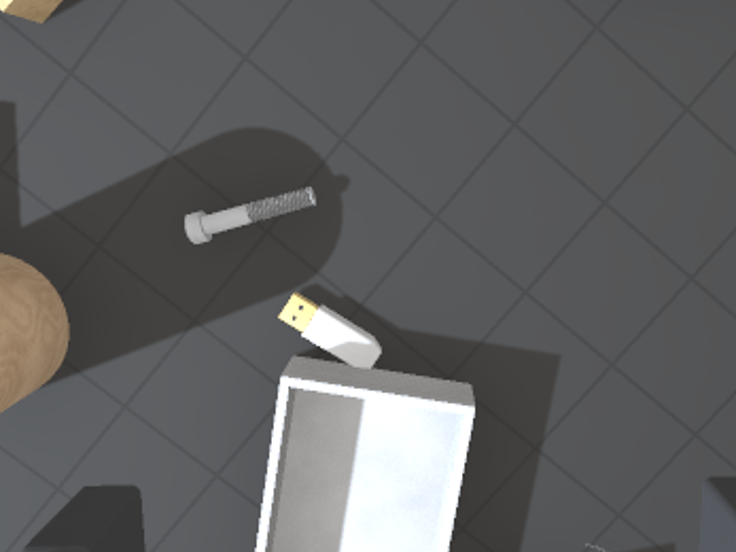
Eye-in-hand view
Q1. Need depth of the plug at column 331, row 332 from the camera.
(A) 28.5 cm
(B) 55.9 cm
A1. (A)

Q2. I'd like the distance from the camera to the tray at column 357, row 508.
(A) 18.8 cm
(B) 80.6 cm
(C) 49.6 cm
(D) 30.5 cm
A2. (D)

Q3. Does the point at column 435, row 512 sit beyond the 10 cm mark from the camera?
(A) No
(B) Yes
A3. (B)

